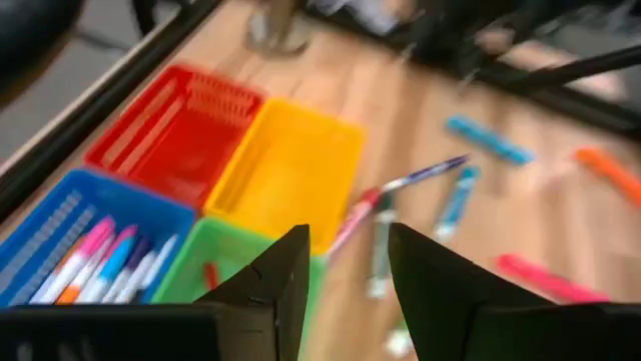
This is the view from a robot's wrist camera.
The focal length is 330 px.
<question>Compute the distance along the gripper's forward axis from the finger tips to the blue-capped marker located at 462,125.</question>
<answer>The blue-capped marker located at 462,125 is 14.3 inches ahead.</answer>
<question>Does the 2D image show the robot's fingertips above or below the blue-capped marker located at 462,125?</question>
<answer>In the 2D image, the robot's fingertips are below the blue-capped marker located at 462,125.</answer>
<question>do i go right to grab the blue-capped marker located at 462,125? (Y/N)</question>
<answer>Y</answer>
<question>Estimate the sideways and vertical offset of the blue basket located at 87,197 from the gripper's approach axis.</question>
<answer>You'd move 8.6 inches to the left and 2.1 inches down.</answer>
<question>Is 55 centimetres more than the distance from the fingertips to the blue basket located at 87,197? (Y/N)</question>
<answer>Y</answer>
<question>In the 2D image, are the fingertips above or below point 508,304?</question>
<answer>In the 2D image, the fingertips are above point 508,304.</answer>
